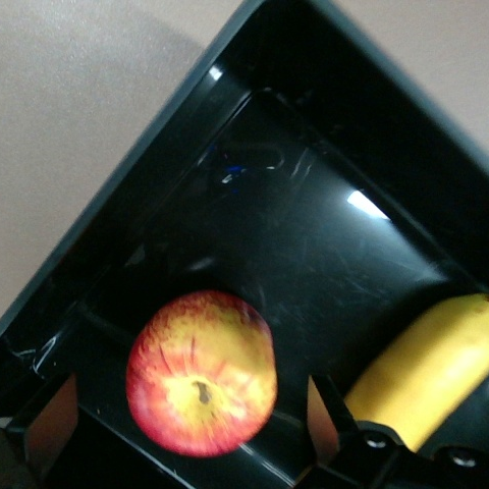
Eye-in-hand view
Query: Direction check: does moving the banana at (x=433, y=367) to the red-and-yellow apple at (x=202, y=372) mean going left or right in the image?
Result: left
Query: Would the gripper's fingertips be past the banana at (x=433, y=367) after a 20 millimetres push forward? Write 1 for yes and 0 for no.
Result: 0
